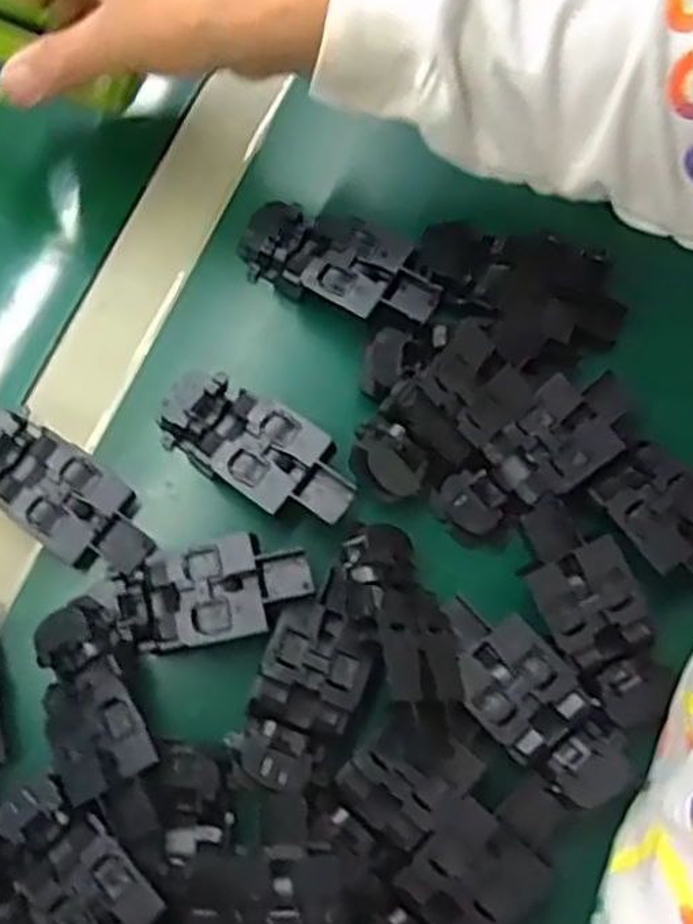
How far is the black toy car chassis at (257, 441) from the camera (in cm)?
38.2
